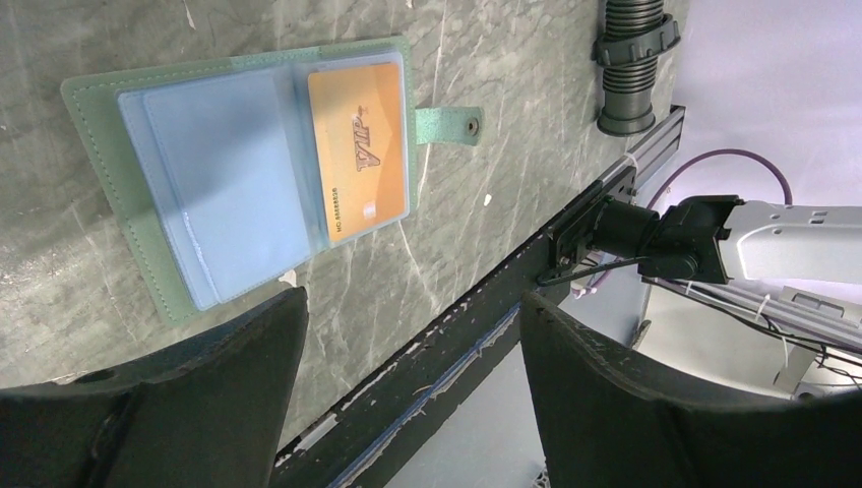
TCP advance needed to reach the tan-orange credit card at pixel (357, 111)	0.109 m
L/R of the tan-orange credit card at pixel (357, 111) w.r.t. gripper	left
